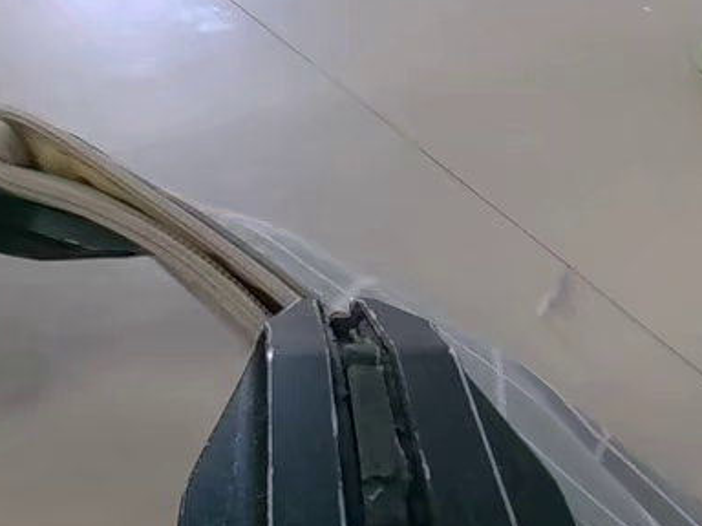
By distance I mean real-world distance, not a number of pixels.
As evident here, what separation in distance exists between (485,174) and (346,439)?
0.981ft

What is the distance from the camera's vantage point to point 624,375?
266mm

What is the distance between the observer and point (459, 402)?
0.237 feet

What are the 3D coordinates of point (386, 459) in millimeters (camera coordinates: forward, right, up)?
(66, 3, -18)

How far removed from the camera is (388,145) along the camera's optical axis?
370mm

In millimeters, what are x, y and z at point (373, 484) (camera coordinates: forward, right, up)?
(64, 2, -19)

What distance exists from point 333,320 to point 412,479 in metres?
0.028

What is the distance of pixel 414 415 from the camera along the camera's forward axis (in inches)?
2.72

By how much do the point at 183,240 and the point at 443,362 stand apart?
2.06 inches

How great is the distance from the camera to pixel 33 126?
0.139m

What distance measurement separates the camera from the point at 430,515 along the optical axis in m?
0.061

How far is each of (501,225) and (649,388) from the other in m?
0.094

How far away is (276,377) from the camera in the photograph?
0.073 m

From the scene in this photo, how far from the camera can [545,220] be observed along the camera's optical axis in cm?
33.1

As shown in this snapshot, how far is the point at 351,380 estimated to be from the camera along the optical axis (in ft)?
0.247

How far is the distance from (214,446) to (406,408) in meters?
0.019

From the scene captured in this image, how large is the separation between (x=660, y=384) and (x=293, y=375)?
222mm

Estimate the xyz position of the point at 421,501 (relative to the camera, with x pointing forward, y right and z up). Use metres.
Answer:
(0.062, 0.006, -0.020)
